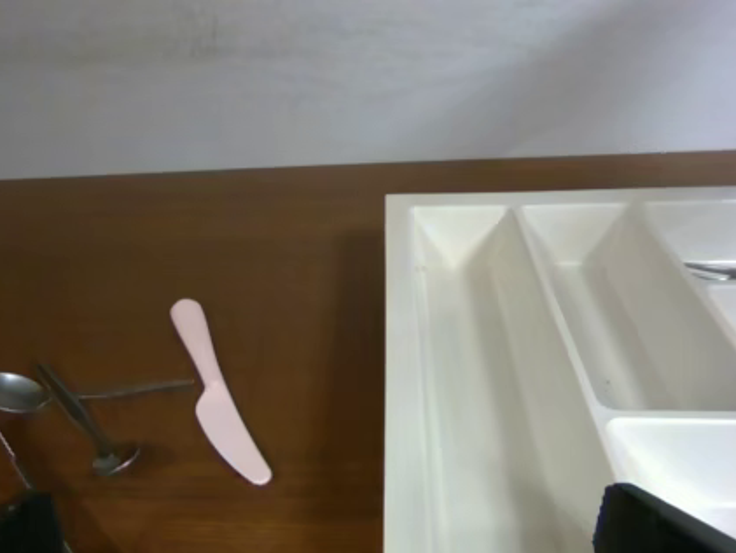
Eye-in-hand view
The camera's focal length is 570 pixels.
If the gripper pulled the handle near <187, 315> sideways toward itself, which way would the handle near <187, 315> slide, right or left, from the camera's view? Right.
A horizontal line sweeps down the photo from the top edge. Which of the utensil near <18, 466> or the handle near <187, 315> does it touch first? The handle.
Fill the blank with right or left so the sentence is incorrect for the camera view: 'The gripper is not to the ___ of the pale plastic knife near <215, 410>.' Right.
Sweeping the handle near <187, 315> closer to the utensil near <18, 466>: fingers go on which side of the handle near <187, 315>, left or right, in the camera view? Right.
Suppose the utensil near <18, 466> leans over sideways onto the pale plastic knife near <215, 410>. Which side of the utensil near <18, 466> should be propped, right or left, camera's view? Right.
